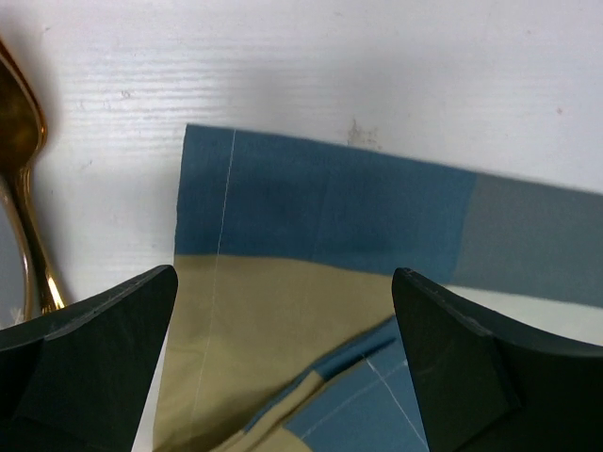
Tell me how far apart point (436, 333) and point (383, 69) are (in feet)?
0.417

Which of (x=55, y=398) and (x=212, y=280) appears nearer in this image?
(x=55, y=398)

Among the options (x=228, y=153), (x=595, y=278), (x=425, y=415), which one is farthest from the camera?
(x=595, y=278)

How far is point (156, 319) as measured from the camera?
0.129 meters

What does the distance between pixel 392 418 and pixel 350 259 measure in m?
0.116

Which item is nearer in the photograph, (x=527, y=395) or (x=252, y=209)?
(x=527, y=395)

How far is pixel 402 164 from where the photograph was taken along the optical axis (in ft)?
0.611

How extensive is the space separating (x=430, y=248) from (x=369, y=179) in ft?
0.174

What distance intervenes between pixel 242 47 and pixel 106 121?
0.231 ft

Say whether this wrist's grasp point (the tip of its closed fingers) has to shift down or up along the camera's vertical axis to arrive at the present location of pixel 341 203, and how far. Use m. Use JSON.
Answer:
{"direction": "up", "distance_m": 0.031}

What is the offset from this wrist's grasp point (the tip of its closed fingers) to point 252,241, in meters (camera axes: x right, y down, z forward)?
(-0.017, -0.012, 0.041)

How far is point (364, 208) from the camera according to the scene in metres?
0.191

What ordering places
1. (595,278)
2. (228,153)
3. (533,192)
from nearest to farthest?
(228,153) < (533,192) < (595,278)

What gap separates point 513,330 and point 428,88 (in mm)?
134

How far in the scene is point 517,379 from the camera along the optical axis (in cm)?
6.5

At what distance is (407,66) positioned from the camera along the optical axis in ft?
0.570

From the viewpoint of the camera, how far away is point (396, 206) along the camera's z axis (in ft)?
0.631

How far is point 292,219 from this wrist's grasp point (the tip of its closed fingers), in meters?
0.045

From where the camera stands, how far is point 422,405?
0.114m

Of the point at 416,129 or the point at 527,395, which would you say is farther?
the point at 416,129

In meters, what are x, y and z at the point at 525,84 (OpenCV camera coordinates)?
(0.114, -0.074, 0.182)

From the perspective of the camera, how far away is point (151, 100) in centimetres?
16.7

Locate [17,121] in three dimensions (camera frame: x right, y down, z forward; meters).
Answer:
(-0.117, -0.046, 0.151)

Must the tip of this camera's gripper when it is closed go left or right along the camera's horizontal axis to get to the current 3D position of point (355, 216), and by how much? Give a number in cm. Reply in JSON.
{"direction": "right", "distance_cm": 3.6}

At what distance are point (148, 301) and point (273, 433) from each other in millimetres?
140

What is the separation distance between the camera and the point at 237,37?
0.163 m

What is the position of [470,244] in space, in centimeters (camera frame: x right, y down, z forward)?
(9.7, 0.7, 20.5)
